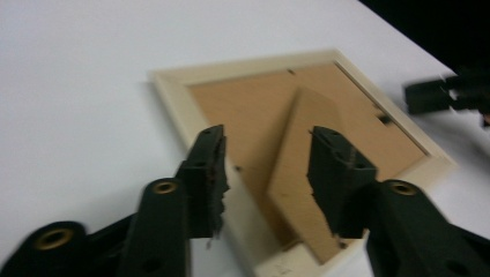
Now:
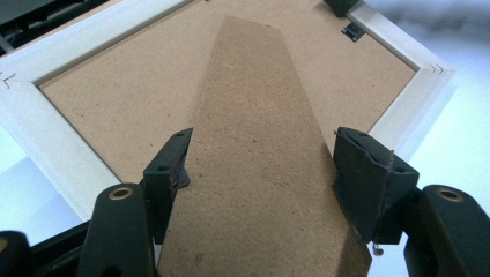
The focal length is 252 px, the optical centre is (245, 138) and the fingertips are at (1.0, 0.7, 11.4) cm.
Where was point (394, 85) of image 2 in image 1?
[409, 159]
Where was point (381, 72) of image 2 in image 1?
[401, 148]
